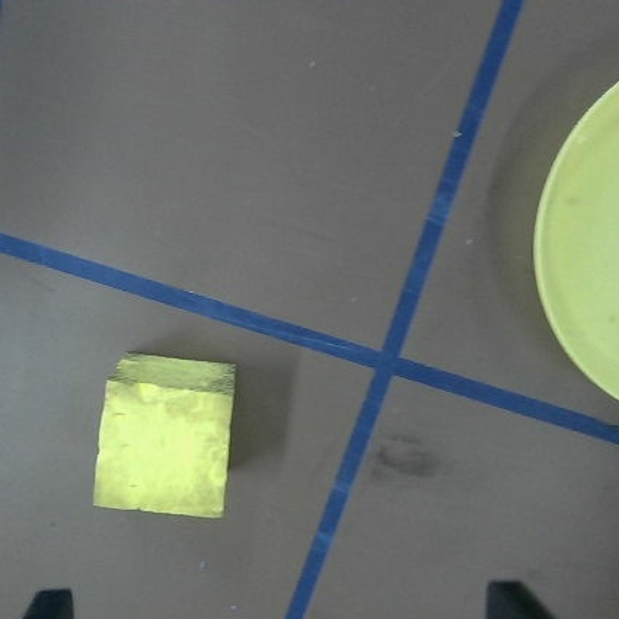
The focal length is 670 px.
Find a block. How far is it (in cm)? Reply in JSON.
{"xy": [165, 430], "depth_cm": 29.7}
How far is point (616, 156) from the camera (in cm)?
32.5
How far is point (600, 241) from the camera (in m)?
0.33
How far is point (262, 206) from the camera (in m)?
0.34
